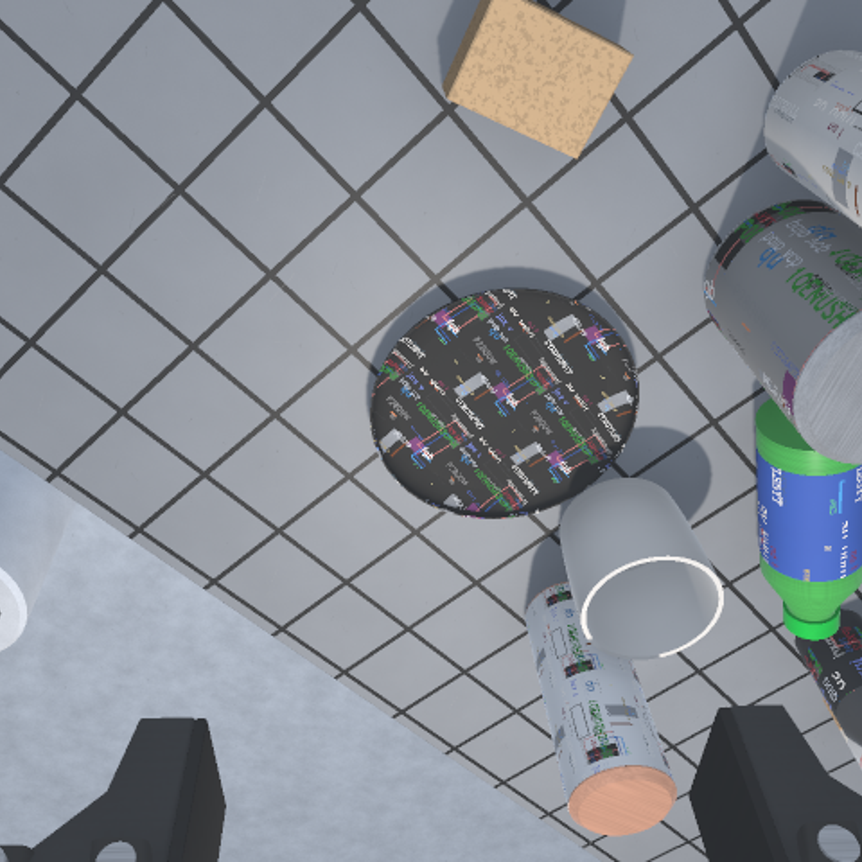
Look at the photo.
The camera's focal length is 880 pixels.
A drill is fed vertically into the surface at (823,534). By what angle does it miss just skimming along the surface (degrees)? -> roughly 77 deg
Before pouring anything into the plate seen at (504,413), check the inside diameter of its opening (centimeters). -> roughly 13.4 cm
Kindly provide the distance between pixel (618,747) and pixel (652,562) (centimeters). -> roughly 12.2 cm
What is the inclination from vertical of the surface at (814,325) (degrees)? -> roughly 0 deg
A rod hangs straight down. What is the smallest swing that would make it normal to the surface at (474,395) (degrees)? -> roughly 0 deg
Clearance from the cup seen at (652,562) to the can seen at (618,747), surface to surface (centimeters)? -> roughly 0.6 cm
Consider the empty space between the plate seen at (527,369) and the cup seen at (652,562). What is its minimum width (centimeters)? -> roughly 0.8 cm
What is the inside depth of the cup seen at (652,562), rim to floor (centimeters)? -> roughly 6.2 cm
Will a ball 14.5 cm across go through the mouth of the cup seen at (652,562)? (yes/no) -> no
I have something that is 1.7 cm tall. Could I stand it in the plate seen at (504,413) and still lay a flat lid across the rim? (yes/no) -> no
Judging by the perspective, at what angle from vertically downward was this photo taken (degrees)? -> roughly 34 deg
